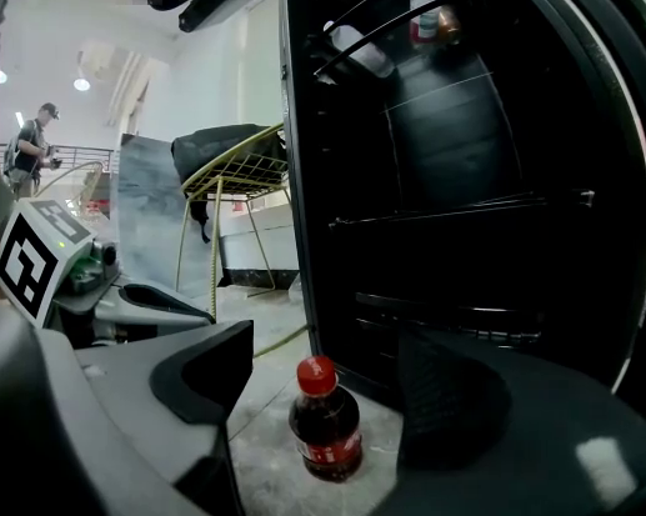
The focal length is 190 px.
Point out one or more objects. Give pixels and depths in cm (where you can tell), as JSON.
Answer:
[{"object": "small cola bottle", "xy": [326, 426]}, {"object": "person", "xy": [30, 146]}, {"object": "open black fridge", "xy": [454, 171], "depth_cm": 34.3}]

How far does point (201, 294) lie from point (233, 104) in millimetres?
1274

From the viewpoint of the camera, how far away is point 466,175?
325 millimetres

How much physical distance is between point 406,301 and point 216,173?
0.496 m

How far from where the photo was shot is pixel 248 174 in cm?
46.5

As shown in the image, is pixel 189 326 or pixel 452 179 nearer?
pixel 189 326

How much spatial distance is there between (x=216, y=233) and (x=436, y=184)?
0.511 m

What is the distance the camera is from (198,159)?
1.366ft

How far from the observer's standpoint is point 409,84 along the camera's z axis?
1.108 ft

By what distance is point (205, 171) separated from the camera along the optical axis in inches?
15.36

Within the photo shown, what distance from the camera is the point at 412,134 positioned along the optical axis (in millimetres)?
379

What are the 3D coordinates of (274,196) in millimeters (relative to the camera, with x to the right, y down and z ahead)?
(-229, -283, 835)

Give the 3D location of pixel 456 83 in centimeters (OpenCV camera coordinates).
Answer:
(30.6, -38.3, 26.4)

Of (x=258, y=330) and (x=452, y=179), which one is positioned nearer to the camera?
(x=452, y=179)

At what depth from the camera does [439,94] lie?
301mm

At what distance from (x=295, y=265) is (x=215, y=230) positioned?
17.97 inches

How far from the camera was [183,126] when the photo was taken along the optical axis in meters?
1.061
